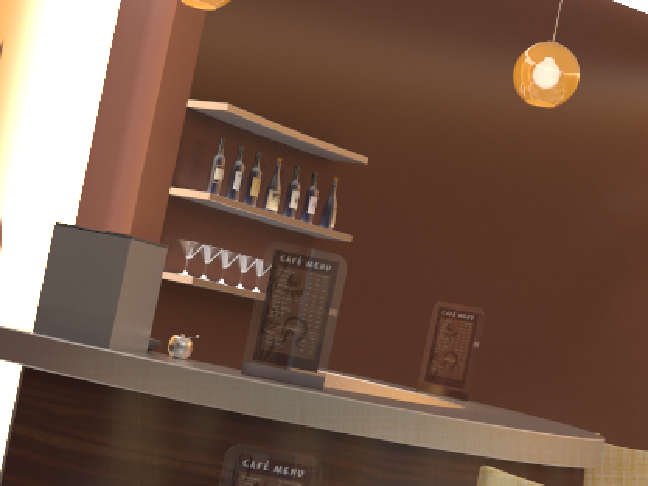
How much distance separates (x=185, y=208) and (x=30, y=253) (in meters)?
0.88

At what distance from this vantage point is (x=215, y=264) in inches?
285

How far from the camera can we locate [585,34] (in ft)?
30.3

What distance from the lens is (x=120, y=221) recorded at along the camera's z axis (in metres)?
7.86

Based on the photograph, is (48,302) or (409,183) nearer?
(48,302)

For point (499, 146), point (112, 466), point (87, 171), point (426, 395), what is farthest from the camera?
point (499, 146)

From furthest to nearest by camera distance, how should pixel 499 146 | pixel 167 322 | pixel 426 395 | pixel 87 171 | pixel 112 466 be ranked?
pixel 499 146, pixel 87 171, pixel 167 322, pixel 426 395, pixel 112 466

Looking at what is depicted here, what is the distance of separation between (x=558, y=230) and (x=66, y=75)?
3599mm

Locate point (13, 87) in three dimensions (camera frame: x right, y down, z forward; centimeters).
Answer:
(-155, -77, 682)

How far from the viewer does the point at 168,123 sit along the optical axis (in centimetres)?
694

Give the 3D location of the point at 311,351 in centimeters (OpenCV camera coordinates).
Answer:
(-4, 33, 419)

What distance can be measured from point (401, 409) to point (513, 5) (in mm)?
5296

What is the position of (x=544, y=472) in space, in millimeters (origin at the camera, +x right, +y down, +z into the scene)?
(716, 749, 4512)

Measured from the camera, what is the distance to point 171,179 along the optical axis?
687 cm

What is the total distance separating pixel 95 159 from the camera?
798 cm

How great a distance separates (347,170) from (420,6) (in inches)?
43.8

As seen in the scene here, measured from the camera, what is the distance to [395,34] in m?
8.19

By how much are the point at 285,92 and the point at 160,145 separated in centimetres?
91

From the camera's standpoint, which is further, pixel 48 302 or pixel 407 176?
pixel 407 176

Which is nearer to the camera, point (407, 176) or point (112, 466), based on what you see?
point (112, 466)

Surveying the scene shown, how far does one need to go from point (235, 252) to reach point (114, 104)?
128 centimetres

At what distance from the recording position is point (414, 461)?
410 cm

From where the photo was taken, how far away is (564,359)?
9.30m
